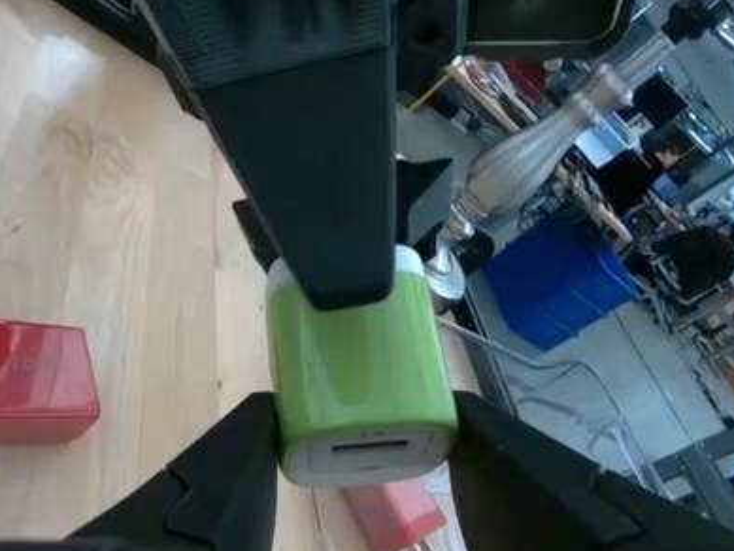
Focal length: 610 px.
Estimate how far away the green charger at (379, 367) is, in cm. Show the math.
Real size ≈ 2.6 cm
Edge pixels: (275, 388), (441, 355)
Size in pixels = √((441 - 275)² + (388 - 355)²) = 169 px
Depth = focal length · real size / size in pixels = 610 · 2.6 / 169 = 9.4 cm
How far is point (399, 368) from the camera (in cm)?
9.1
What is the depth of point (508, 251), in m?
3.327
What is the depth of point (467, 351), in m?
0.597
